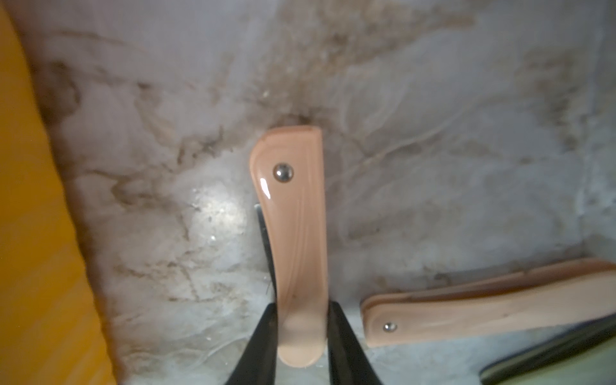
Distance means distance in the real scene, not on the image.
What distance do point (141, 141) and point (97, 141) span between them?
0.047 feet

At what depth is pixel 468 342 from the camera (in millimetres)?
107

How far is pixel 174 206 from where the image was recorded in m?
0.077

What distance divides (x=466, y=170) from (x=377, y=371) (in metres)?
0.108

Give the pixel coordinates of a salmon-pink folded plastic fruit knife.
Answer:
(293, 217)

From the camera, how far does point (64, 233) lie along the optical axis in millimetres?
73

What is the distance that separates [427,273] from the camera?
88mm

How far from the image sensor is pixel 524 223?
0.257ft

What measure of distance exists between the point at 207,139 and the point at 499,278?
122 millimetres

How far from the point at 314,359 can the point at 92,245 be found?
0.327 feet

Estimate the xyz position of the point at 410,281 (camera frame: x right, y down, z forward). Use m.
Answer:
(0.045, 0.035, 0.090)

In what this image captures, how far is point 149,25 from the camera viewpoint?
0.185 feet

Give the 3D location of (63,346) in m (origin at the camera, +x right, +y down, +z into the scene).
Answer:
(-0.084, 0.050, 0.075)

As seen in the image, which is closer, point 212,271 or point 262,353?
point 262,353

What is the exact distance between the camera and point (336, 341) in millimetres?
73

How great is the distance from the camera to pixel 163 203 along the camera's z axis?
0.253 ft

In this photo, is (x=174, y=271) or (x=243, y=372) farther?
(x=174, y=271)
